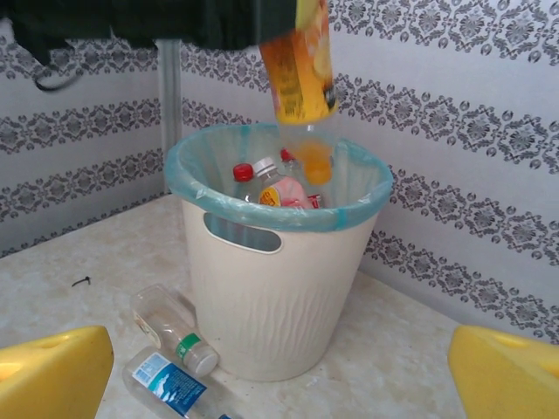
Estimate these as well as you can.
### State the gripper-frame displacement from the fingertips to the orange bottle at (301,65).
1.9 cm right; 5.9 cm up; 24.9 cm forward

### how far forward along the gripper's pointing direction is the bin at (272,298) relative to the finger tips
23.7 cm

### what's the side-to-side gap from the fingers to the bin at (272,298)
0.8 cm left

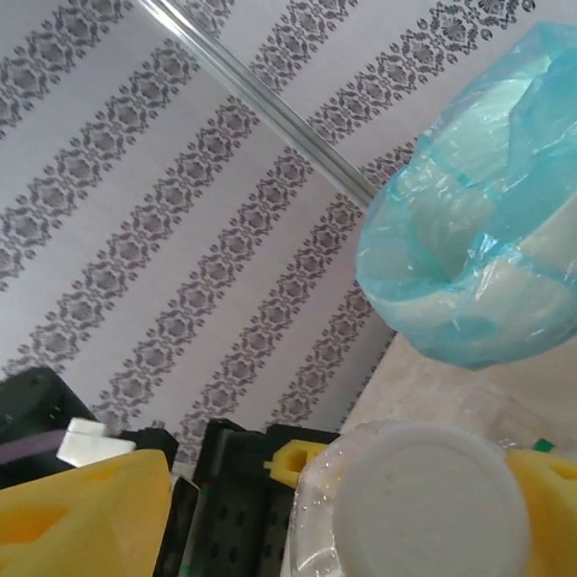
### what's the side-to-side gap from the fingers to the white cap at (429,505)
1.3 cm right

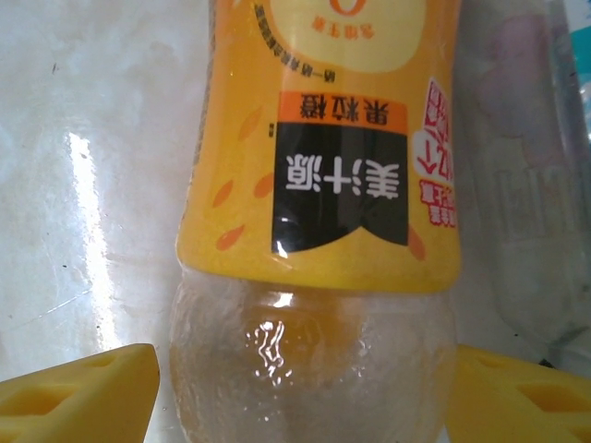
### what's the side-to-side gap from the fingers to the orange-labelled bottle at (318,158)
0.4 cm right

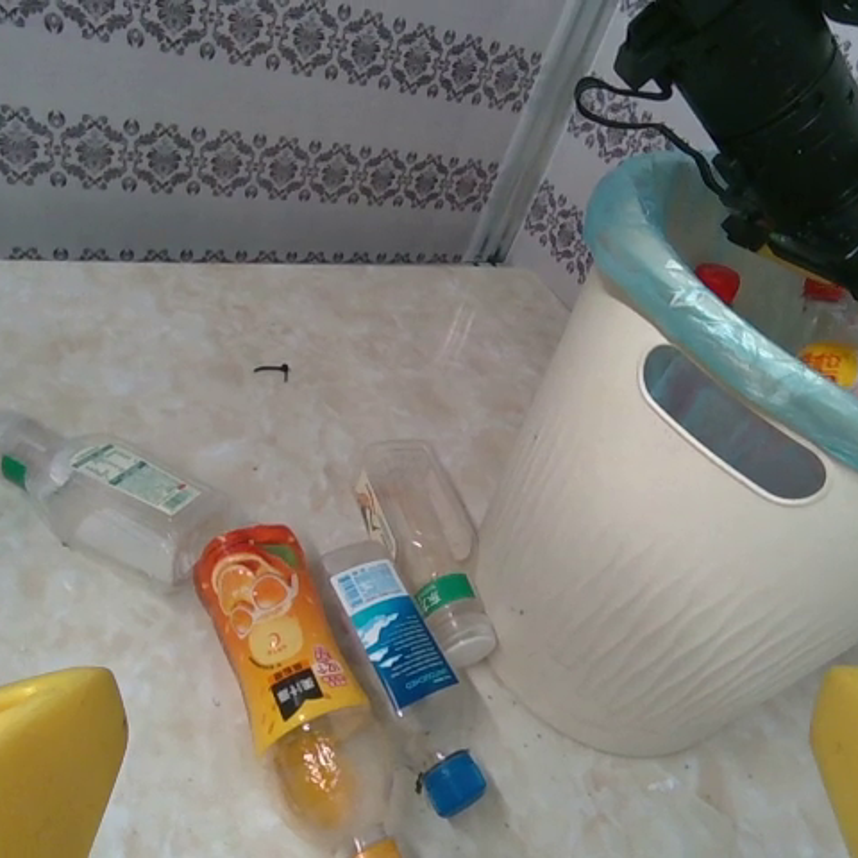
### what's the side-to-side gap from the fingers to the blue-labelled bottle at (395,644)
4.0 cm left

